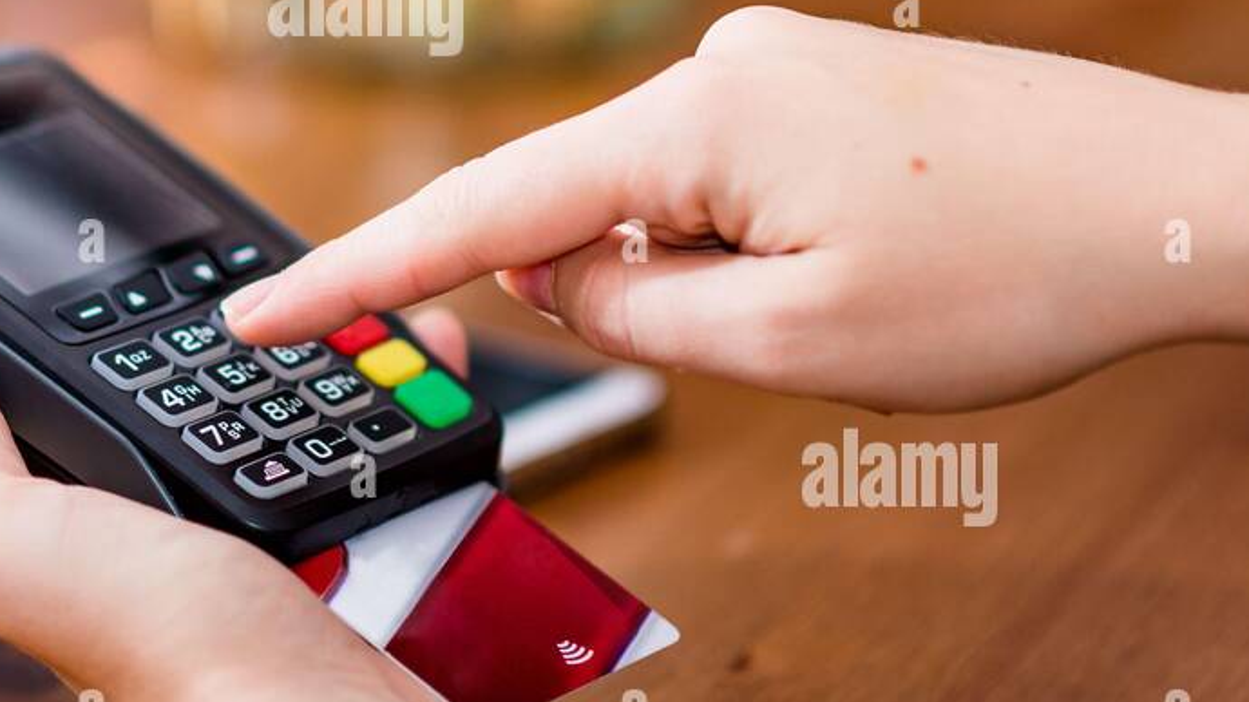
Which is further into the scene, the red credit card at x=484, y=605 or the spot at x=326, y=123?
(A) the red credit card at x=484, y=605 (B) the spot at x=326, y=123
B
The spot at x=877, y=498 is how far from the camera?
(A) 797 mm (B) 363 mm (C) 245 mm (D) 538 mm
A
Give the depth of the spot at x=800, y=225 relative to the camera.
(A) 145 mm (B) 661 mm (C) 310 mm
B
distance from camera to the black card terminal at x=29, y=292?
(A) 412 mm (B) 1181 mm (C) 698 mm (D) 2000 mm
C
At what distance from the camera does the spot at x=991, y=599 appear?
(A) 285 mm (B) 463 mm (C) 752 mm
C
